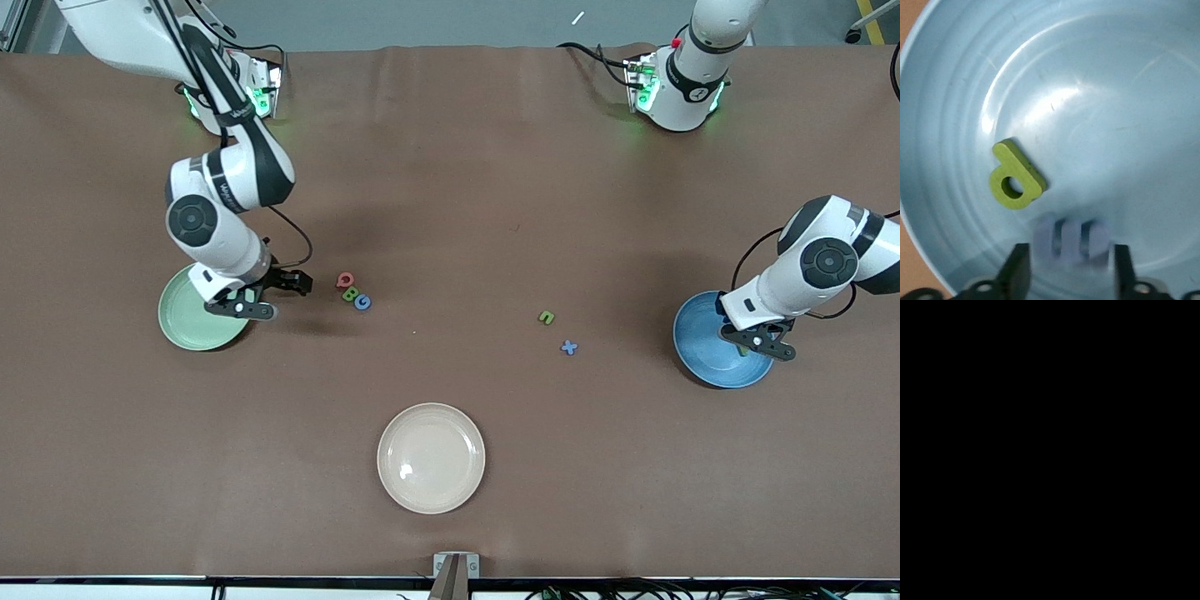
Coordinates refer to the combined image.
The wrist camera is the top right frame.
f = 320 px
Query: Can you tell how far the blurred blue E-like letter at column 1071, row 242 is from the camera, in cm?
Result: ~15.8 centimeters
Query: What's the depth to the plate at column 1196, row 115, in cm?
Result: ~13.7 centimeters
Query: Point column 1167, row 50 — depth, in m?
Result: ~0.134 meters
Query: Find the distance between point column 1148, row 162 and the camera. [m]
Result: ~0.148 meters
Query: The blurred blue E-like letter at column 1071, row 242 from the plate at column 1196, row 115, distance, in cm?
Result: ~8.4 centimeters
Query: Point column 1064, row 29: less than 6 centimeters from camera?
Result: No
